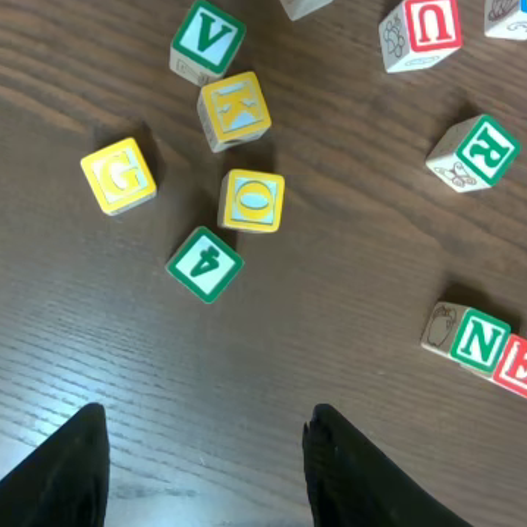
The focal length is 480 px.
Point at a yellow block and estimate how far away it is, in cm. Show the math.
Pixel: (116, 169)
Edge pixels: (106, 148), (132, 206)
Apparent size = √((132 - 106)² + (206 - 148)²) = 64 px
Actual size ≈ 3.2 cm
Depth = focal length · actual size / apparent size = 480 · 3.2 / 64 = 24.0 cm
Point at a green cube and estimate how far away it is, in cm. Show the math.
Pixel: (204, 264)
Edge pixels: (181, 245), (227, 284)
Apparent size = √((227 - 181)² + (284 - 245)²) = 60 px
Actual size ≈ 3.1 cm
Depth = focal length · actual size / apparent size = 480 · 3.1 / 60 = 24.8 cm
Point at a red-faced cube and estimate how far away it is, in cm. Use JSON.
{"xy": [520, 373], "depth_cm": 26.6}
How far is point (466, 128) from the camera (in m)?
0.266
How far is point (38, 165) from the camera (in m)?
0.266
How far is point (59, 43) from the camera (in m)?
0.265
